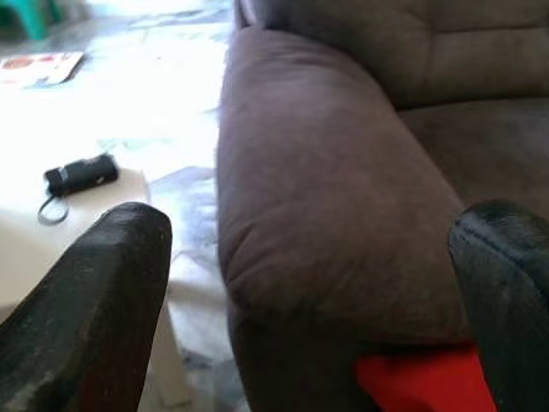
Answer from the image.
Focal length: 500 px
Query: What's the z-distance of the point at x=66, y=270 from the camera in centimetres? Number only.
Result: 7.1
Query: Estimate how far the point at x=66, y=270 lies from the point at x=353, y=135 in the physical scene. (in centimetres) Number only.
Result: 48.6
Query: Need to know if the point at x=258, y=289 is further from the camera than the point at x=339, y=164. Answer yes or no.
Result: no
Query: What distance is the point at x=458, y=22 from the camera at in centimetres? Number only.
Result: 86.0
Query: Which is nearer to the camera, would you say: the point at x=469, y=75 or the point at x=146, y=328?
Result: point at x=146, y=328
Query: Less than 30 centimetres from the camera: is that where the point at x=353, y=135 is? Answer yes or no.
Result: no
